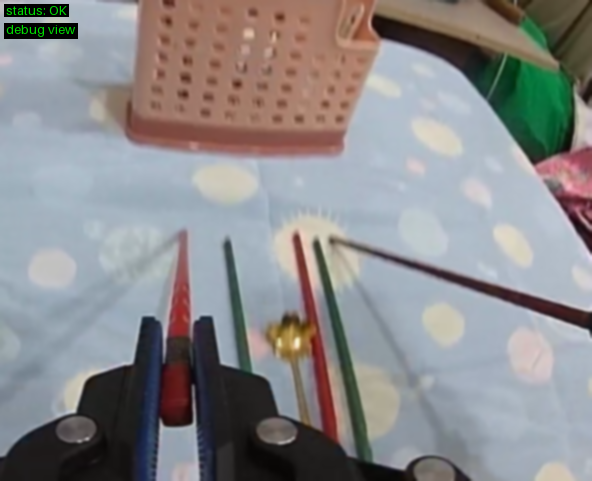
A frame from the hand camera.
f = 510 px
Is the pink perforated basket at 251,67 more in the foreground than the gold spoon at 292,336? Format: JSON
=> {"estimate": false}
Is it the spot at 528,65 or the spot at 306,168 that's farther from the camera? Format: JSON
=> {"estimate": "spot at 528,65"}
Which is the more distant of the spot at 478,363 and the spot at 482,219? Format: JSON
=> {"estimate": "spot at 482,219"}
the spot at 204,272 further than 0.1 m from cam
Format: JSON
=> {"estimate": true}
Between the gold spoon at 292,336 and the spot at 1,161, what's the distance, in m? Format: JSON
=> {"estimate_m": 0.239}
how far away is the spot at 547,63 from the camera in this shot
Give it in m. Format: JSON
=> {"estimate_m": 0.822}
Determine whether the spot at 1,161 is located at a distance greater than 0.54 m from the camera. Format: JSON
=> {"estimate": false}
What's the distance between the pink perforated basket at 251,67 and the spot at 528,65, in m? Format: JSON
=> {"estimate_m": 0.852}
